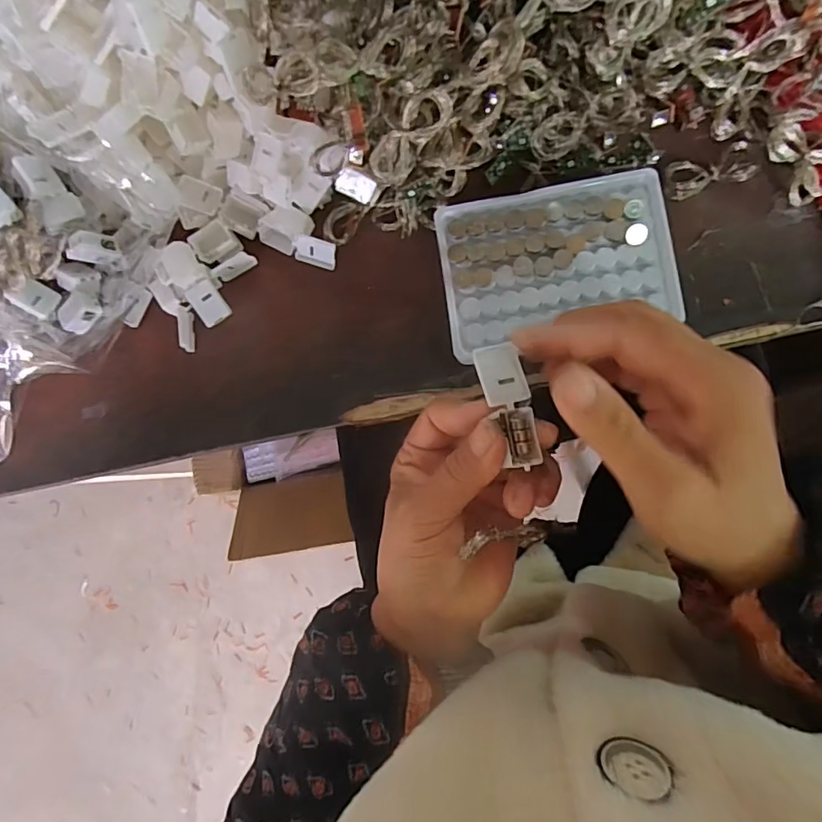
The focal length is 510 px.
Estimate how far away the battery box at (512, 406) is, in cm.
22.2
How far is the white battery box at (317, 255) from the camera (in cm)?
33.9
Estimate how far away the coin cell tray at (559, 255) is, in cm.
30.0
